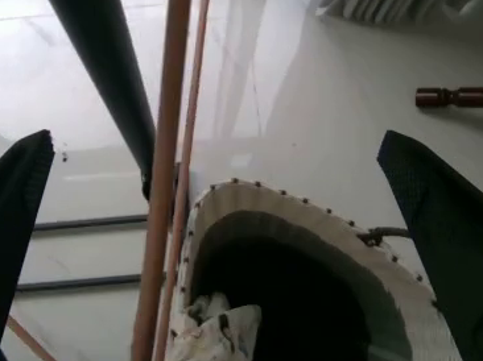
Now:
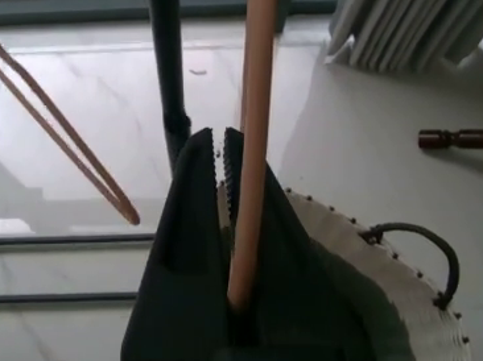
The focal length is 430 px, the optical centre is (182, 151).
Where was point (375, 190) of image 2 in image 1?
[370, 155]
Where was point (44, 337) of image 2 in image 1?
[42, 323]
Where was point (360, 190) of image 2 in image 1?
[355, 155]
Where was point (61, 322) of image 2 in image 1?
[58, 307]
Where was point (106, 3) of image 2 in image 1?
out of view
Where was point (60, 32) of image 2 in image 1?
out of view
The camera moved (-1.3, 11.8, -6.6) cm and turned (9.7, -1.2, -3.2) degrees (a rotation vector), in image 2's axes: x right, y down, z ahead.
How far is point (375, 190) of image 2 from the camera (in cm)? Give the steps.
Match in image 1: (370, 155)
Lens distortion: small
Corrected for the turn = (370, 155) rotated by (-9.7, 1.2, 3.2) degrees = (382, 240)
Shift in y = 240 - 190 = 50 px
Pixels from centre = 240 - 151 = 89 px
Depth = (focal length · move down - pixels from centre · move ahead) / shift = (430 · 11.8 - 89 · (-6.6)) / 50 = (5074 - (-587.4)) / 50 = 5661.4 / 50 = 113.2 cm
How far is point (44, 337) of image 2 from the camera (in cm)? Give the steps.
Match in image 1: (42, 323)
Lens distortion: small
Corrected for the turn = (42, 323) rotated by (-9.7, 1.2, 3.2) degrees = (28, 404)
Shift in y = 404 - 337 = 67 px
Pixels from centre = 404 - 151 = 253 px
Depth = (focal length · move down - pixels from centre · move ahead) / shift = (430 · 11.8 - 253 · (-6.6)) / 67 = (5074 - (-1669.8)) / 67 = 6743.8 / 67 = 100.7 cm
